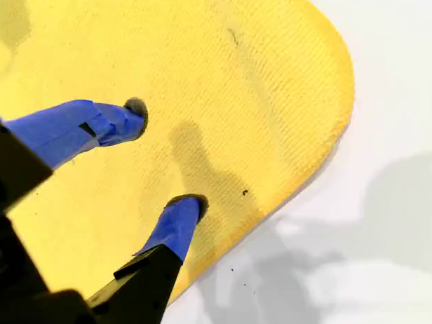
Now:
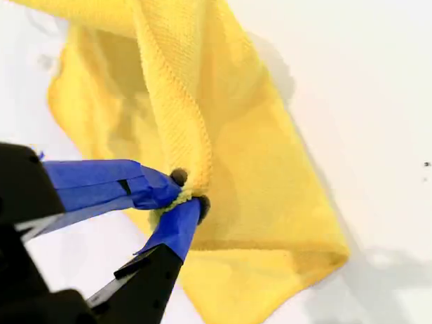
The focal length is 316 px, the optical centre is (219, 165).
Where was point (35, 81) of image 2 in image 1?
out of view
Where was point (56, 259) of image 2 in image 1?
out of view
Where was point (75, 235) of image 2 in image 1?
out of view
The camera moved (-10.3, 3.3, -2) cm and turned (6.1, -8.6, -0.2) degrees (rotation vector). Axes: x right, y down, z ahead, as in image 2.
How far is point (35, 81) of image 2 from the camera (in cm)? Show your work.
In image 1: out of view, so can't triangulate
Estimated depth ≈ 44.0 cm
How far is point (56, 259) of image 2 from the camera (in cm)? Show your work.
In image 1: out of view, so can't triangulate
Estimated depth ≈ 42.7 cm
